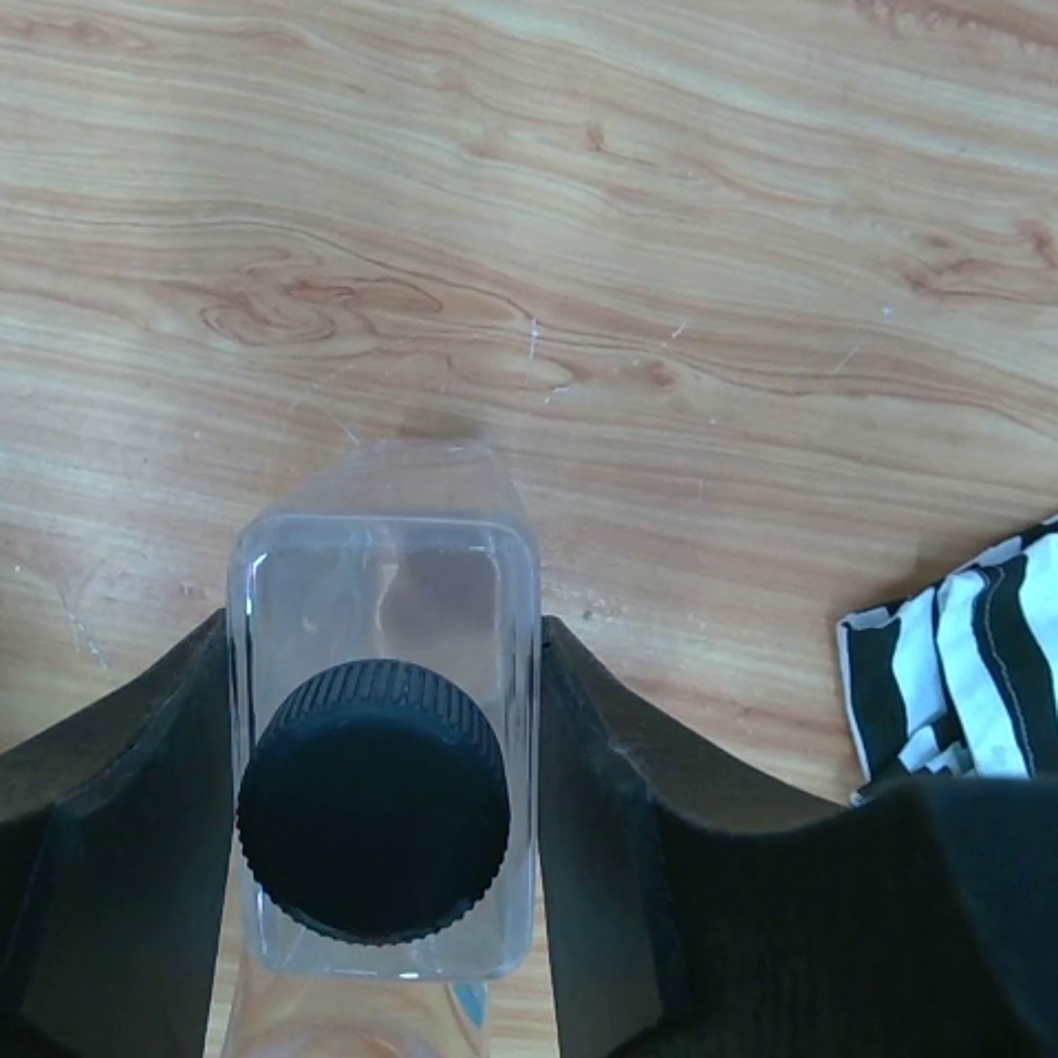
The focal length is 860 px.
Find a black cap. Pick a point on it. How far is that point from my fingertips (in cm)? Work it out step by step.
Where the fingertips would meet: at (390, 636), depth ≈ 14.9 cm
Black cap: at (375, 805), depth ≈ 10.7 cm
Ahead = object depth − fingertip depth = 10.7 − 14.9 = -4.2 cm
Right of the fingertips ≈ 0.0 cm
Down from the fingertips ≈ 1.6 cm
Straight-line distance = √(ahead² + right² + down²) = √((-4.2)² + 0.0² + 1.6²) = 4.5 cm
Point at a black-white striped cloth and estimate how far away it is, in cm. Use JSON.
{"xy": [1030, 640], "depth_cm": 30.0}
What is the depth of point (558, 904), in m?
0.106
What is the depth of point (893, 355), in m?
0.302
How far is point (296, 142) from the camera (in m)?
0.289
